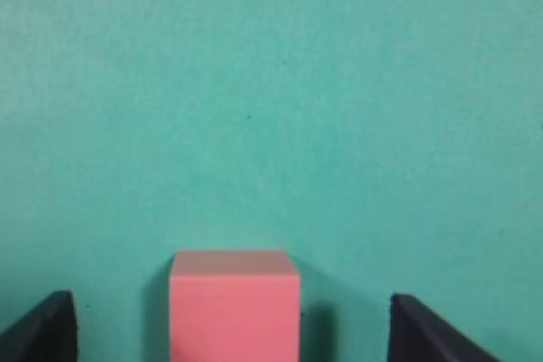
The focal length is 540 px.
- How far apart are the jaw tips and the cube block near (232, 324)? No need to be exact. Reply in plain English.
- The gap from the gripper tips to the cube block near (232, 324) is around 2 cm.
